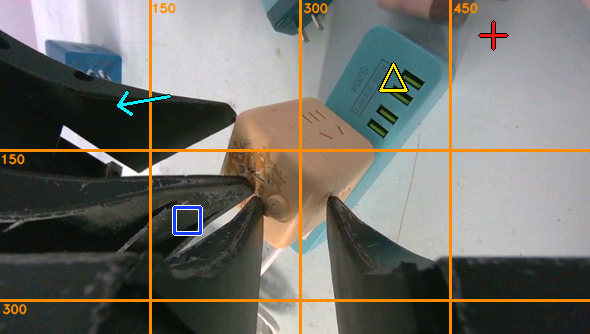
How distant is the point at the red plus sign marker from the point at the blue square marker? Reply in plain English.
Going straight from the point at the blue square marker to the point at the red plus sign marker covers 17.0 centimeters.

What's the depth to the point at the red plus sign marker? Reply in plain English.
Looking through the camera, the point at the red plus sign marker is about 14.2 centimeters away.

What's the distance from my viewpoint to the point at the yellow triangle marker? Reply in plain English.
The z-distance from the camera to the point at the yellow triangle marker is 14.3 centimeters.

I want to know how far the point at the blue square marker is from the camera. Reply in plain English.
Seen from the camera, the point at the blue square marker lies at a depth of 13.8 centimeters.

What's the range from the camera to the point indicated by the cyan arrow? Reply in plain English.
From where the picture was taken, the point indicated by the cyan arrow is about 14.6 centimeters away.

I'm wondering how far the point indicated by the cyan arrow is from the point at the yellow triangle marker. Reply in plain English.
The distance of the point at the yellow triangle marker from the point indicated by the cyan arrow is about 13.4 centimeters.

